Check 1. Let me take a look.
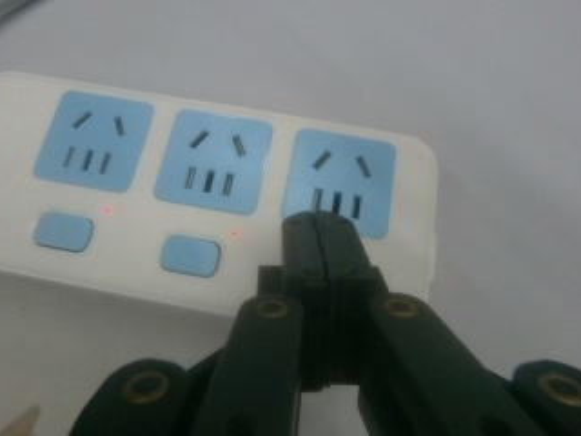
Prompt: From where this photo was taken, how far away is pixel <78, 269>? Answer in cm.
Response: 12.0 cm

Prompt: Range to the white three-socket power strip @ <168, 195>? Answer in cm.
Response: 12.7 cm

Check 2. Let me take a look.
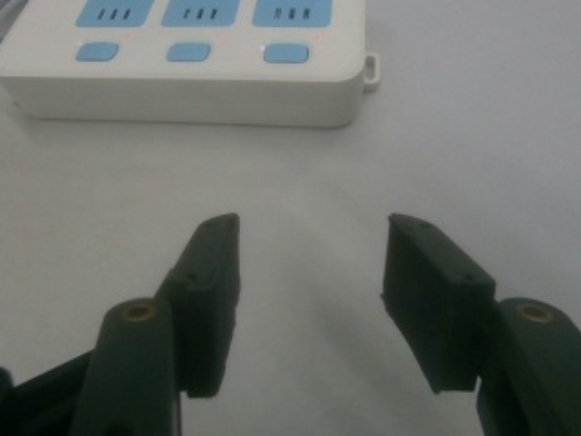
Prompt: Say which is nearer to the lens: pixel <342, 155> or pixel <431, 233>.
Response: pixel <431, 233>

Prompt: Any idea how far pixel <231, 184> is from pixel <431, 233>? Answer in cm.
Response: 10.0 cm

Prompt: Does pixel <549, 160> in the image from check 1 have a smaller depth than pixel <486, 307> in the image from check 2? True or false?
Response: false

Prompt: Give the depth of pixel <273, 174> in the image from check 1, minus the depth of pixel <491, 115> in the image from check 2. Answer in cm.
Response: -5.0 cm

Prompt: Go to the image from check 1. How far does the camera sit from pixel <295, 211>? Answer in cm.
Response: 12.7 cm

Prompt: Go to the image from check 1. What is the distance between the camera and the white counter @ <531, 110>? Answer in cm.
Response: 17.6 cm

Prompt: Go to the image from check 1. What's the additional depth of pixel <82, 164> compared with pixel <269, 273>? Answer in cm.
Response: 4.1 cm

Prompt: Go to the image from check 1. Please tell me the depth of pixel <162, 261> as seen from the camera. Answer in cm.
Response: 12.1 cm

